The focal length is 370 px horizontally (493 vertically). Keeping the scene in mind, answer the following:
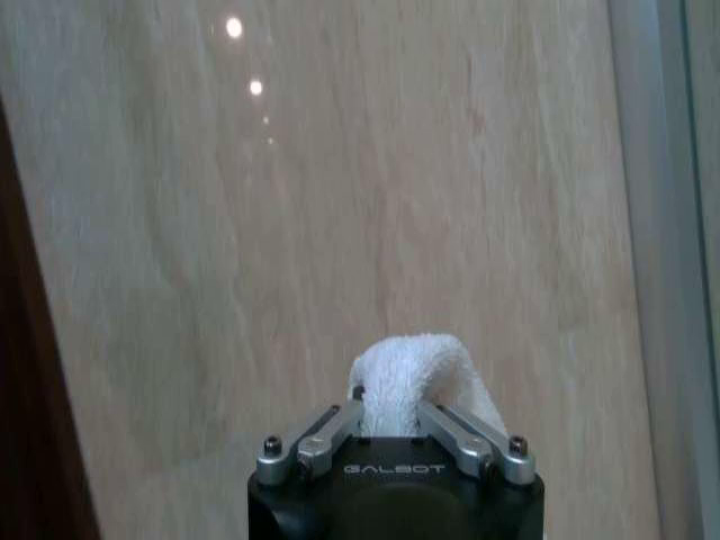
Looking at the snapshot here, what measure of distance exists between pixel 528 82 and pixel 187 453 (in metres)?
0.40

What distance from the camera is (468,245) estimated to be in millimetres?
342

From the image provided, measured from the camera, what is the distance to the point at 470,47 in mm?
334

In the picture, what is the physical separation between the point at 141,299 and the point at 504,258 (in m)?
0.32

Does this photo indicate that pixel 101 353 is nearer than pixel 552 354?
Yes

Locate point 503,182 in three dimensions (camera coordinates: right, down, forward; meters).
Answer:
(0.129, -0.066, 0.343)

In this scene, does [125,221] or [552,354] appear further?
[552,354]

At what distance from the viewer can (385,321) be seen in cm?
33.3

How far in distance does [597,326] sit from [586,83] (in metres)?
0.17

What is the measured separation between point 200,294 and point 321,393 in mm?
123

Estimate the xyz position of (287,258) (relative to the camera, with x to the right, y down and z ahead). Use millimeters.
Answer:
(-68, -13, 323)

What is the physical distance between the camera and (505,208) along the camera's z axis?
13.56 inches

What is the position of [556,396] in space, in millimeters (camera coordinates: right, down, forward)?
(186, 87, 357)

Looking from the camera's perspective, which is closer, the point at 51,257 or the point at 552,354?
the point at 51,257

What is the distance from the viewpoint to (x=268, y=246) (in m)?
0.32

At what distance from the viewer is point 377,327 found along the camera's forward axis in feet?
1.09

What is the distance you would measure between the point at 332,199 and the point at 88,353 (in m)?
0.23

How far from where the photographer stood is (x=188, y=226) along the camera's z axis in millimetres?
312

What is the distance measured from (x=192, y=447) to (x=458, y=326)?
9.81 inches

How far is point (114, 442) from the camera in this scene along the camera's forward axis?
31.1cm

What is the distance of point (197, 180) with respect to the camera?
31.2 centimetres
